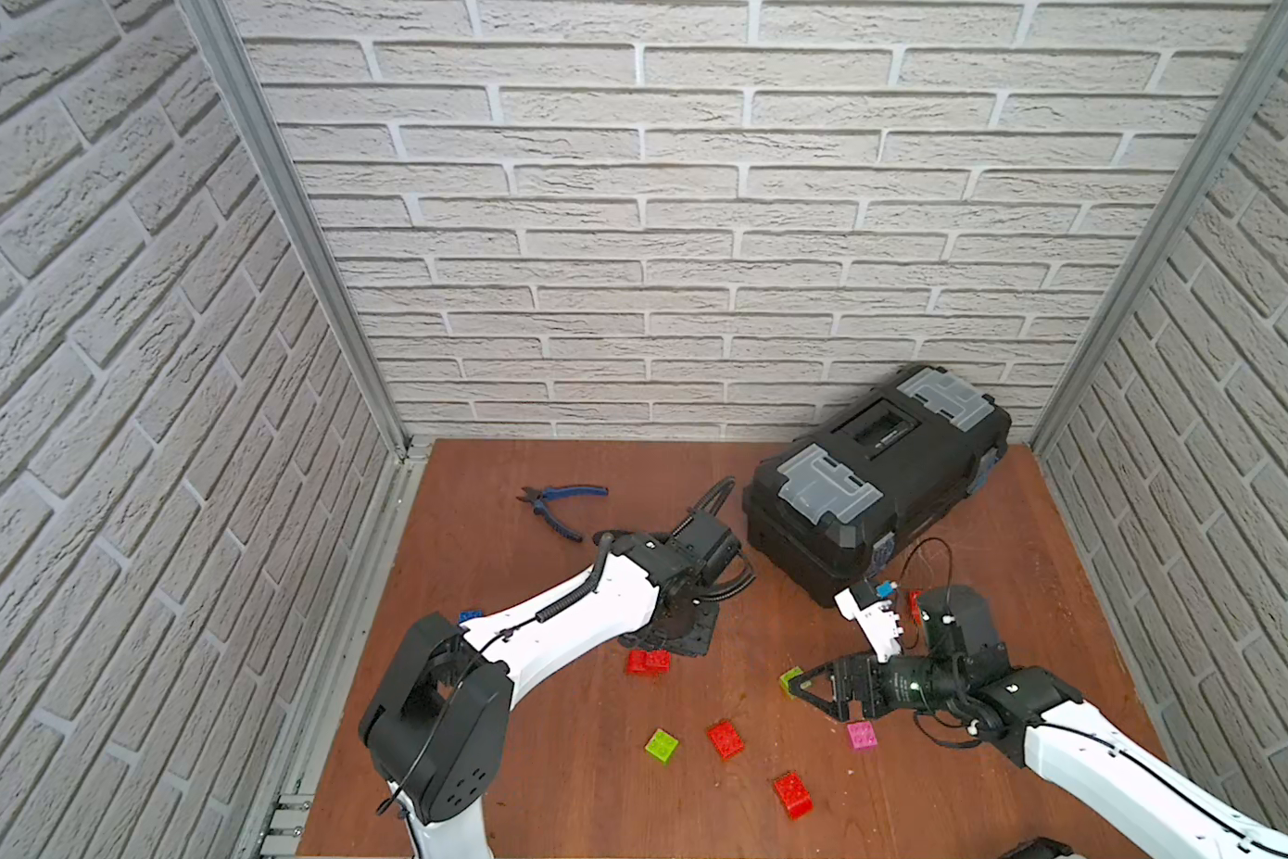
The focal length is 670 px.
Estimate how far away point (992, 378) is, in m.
1.169
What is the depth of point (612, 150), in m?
0.876
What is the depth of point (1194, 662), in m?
0.892
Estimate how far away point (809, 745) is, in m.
0.884
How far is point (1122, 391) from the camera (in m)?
1.046
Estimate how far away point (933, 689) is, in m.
0.684
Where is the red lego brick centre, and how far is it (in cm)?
(725, 738), 87.8 cm
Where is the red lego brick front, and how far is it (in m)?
(794, 795), 0.832 m
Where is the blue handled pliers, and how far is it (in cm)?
(539, 499), 112.5 cm
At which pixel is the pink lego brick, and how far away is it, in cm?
(861, 733), 88.1 cm
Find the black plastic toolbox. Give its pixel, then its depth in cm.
(822, 513), 90.5 cm
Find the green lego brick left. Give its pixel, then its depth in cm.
(661, 745), 86.8 cm
